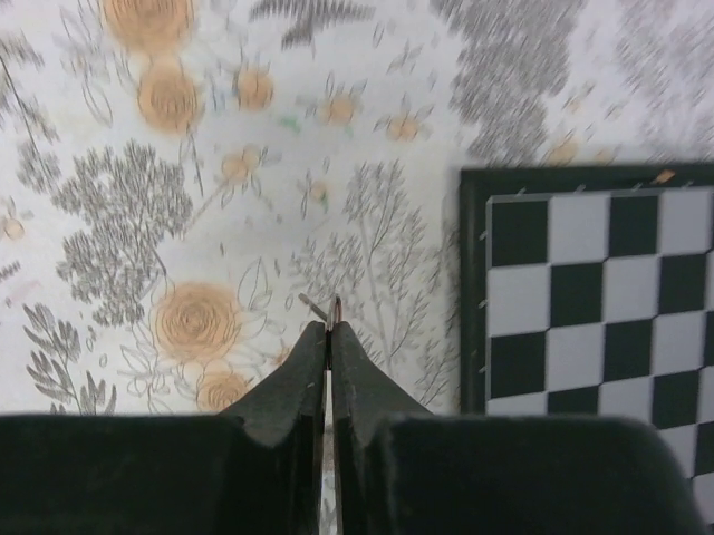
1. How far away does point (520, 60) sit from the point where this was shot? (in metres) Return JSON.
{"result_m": 0.264}
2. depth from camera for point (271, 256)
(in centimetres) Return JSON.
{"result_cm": 24.0}
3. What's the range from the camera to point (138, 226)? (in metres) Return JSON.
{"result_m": 0.221}
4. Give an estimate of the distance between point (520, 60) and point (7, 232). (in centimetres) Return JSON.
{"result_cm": 26.8}
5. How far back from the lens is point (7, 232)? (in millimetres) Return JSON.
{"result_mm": 206}
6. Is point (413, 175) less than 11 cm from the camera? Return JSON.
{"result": false}
